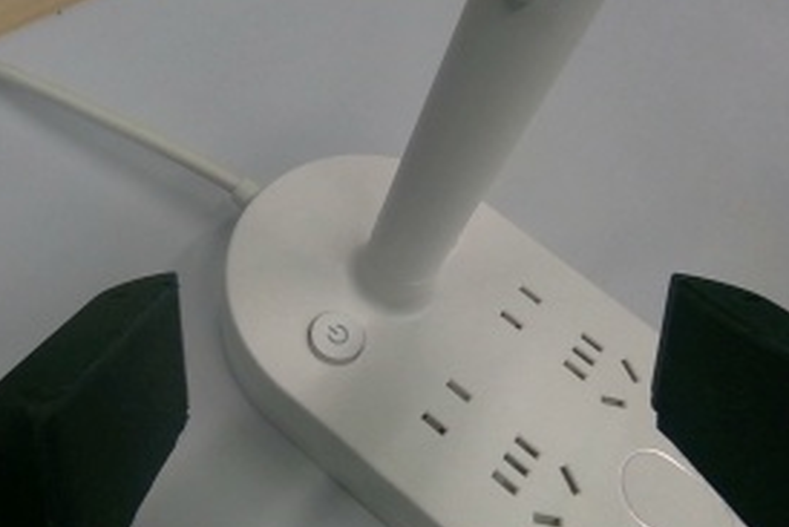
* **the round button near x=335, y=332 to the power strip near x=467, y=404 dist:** 4.3 cm
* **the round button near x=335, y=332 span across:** 1.6 cm
